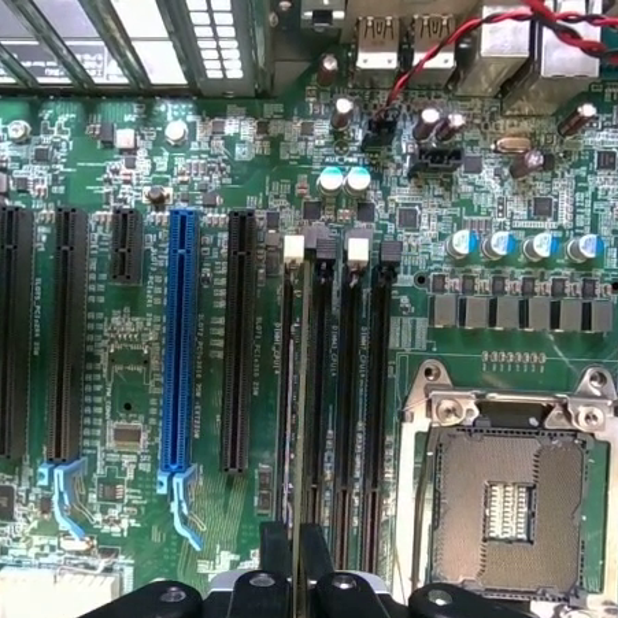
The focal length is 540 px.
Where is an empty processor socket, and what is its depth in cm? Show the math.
Position in the image: (510, 507)
Edges: (435, 510), (576, 516)
Size in pixels = sqrt((576 - 435)^2 + (516 - 510)^2) = 141 px
Real size ≈ 4.8 cm
Depth = focal length * real size / size in pixels = 540 * 4.8 / 141 = 18.4 cm
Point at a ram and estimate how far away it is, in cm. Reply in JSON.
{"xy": [291, 411], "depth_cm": 19.1}
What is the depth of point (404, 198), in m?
0.189
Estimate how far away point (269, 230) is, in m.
0.193
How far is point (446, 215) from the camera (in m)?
0.189
